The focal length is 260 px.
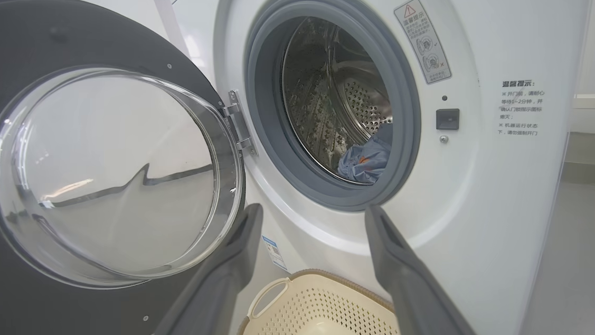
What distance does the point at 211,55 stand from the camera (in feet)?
1.714

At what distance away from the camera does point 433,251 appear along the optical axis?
33.5 centimetres

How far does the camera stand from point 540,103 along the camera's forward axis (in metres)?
0.199

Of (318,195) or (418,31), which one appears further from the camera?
(318,195)

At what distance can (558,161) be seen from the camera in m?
0.205

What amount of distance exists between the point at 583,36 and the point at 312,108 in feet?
2.082

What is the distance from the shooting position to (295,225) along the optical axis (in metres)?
0.572

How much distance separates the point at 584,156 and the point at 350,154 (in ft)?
2.860

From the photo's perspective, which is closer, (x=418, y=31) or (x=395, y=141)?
(x=418, y=31)

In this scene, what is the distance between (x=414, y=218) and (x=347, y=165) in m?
0.247

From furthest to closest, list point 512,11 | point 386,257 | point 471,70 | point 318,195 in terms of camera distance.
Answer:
point 318,195, point 471,70, point 512,11, point 386,257

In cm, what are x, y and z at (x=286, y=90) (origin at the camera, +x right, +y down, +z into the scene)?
(-2.3, -16.6, 57.5)

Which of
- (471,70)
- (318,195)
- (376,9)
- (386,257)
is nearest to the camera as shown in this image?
(386,257)

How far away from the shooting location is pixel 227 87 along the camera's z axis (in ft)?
1.818

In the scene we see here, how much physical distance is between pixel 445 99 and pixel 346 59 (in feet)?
1.900

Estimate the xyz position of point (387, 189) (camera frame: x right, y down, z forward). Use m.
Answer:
(0.130, 0.032, 0.369)

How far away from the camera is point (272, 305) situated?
540 millimetres

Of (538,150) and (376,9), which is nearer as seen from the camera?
(538,150)

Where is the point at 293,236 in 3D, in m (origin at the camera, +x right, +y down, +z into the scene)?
(-0.010, 0.165, 0.608)

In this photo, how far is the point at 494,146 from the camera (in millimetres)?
235

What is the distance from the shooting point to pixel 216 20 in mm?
470

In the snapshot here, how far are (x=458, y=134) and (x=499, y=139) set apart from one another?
0.045 meters

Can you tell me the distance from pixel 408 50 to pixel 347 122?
582mm
